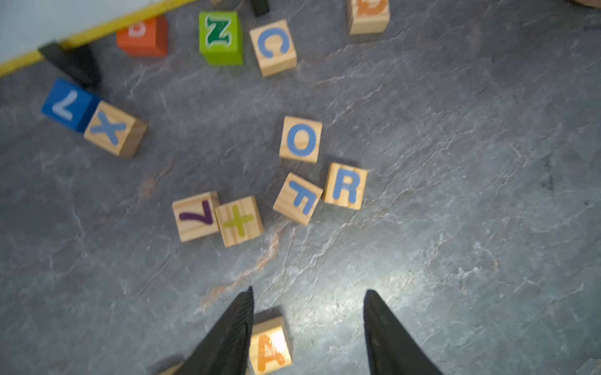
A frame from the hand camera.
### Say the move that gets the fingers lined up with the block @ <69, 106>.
It needs 17.6 cm left and 6.6 cm up.

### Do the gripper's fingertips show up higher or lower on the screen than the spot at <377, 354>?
The gripper's fingertips are higher in the photo.

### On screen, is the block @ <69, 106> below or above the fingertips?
The block @ <69, 106> appears above the fingertips in the image.

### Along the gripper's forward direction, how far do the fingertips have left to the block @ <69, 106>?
Close to 10.5 cm.

